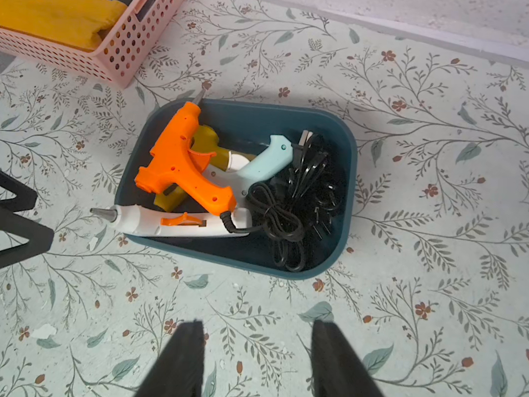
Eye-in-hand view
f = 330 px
Seen from the wrist camera, the orange hot melt glue gun seen at column 179, row 164 is offset from the fingertips by 80 mm left.
Ignoring sideways offset, the orange hot melt glue gun seen at column 179, row 164 is ahead of the fingertips along the tool axis by 233 mm.
